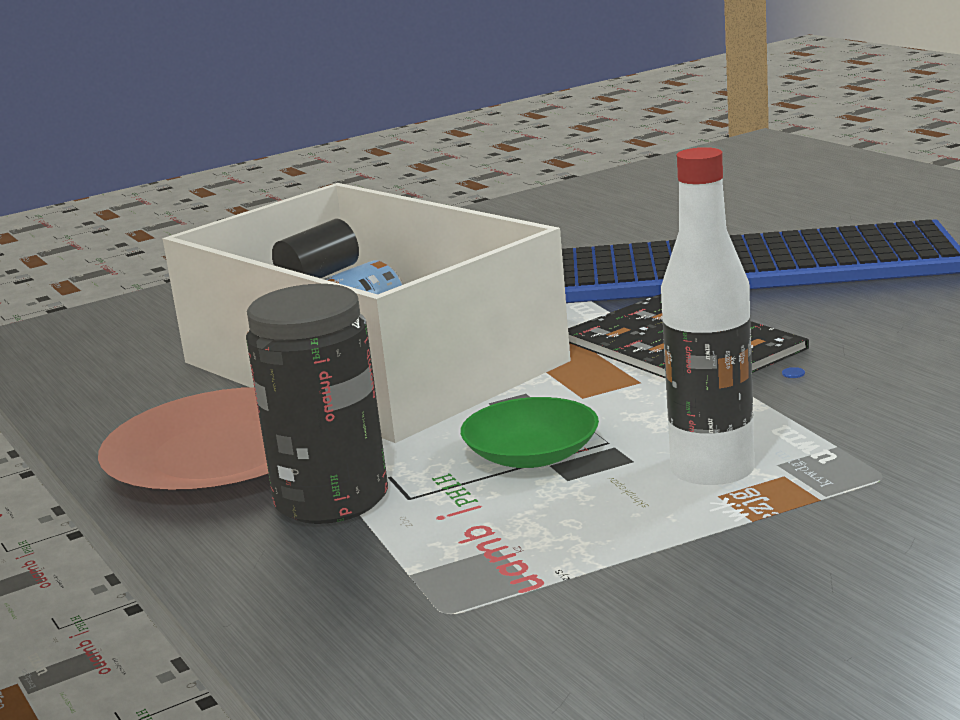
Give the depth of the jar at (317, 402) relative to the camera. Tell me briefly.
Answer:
Close to 99.8 cm.
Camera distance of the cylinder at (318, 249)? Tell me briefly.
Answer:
About 130.6 cm.
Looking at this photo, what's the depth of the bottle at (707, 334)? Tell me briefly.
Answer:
I'd estimate 99.4 cm.
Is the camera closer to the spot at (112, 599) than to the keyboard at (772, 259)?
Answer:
Nope
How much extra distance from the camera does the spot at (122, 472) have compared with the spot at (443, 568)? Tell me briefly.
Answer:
15.3 cm more distance.
